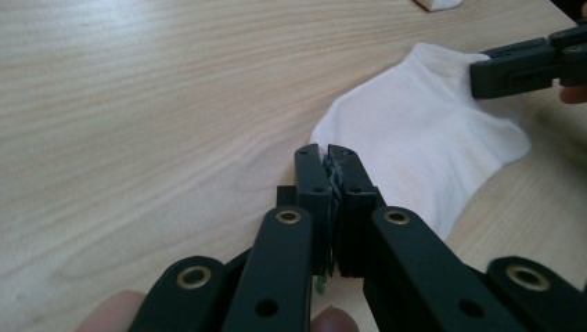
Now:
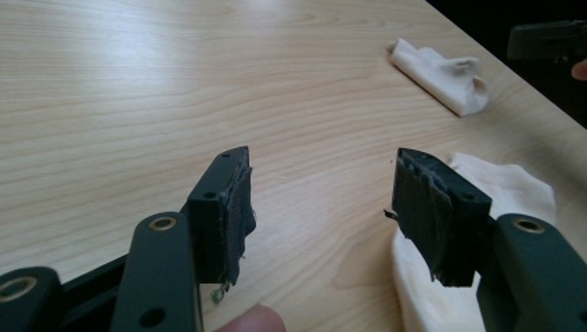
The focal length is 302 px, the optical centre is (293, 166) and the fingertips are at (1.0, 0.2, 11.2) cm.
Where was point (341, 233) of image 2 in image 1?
[254, 133]
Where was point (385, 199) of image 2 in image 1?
[315, 98]
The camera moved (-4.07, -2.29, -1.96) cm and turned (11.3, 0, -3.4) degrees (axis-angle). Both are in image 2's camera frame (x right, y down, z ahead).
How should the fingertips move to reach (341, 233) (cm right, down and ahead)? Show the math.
Same point in image 1: (254, 133)
Lens distortion: small
With the camera's turn undone = (254, 133) rotated by (-11.3, 0, 3.4) degrees = (254, 190)
Disparity in x = 254 - 341 = -87 px
Pixels from centre = 254 - 293 = -39 px
Depth = (focal length × move right - pixels from centre × move ahead) / disparity = (302 × (-4.07) - (-39) × (-1.96)) / (-87) = (-1229.14 - 76.44) / (-87) = -1305.58 / (-87) = 15.0 cm
Right of the camera = (x - centre x) × depth / focal length = (341 - 293) × 15.0 / 302 = 2.4 cm
Down from the camera = (y - centre y) × depth / focal length = (233 - 166) × 15.0 / 302 = 3.3 cm
From the fingertips = (right, down, depth) - fingertips = (2.4, 3.3, 15.0) - (1.0, 0.2, 11.2) = (1.4, 3.1, 3.8) cm
Between the fingers? no
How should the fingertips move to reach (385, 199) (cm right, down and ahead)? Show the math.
Same point in image 1: (315, 98)
Lens distortion: small
With the camera's turn undone = (315, 98) rotated by (-11.3, 0, 3.4) degrees = (317, 160)
Disparity in x = 317 - 385 = -68 px
Pixels from centre = 317 - 293 = 24 px
Depth = (focal length × move right - pixels from centre × move ahead) / disparity = (302 × (-4.07) - 24 × (-1.96)) / (-68) = (-1229.14 - (-47.04)) / (-68) = -1182.1 / (-68) = 17.4 cm
Right of the camera = (x - centre x) × depth / focal length = (385 - 293) × 17.4 / 302 = 5.3 cm
Down from the camera = (y - centre y) × depth / focal length = (199 - 166) × 17.4 / 302 = 1.9 cm
From the fingertips = (right, down, depth) - fingertips = (5.3, 1.9, 17.4) - (1.0, 0.2, 11.2) = (4.3, 1.7, 6.2) cm
Between the fingers? no
